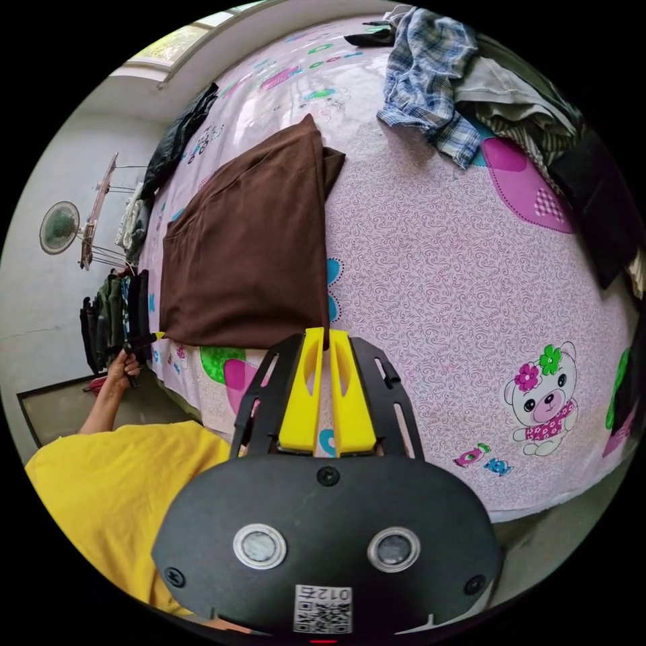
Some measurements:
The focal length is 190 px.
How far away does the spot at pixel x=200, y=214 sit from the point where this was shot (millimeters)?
Looks like 315 millimeters.
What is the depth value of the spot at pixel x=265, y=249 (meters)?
I'd say 0.236 meters.
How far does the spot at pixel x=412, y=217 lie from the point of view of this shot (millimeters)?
Maybe 168 millimeters.
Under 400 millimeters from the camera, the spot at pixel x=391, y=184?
yes
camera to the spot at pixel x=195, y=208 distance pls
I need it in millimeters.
Looks like 338 millimeters.
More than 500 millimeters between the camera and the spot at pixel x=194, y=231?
no
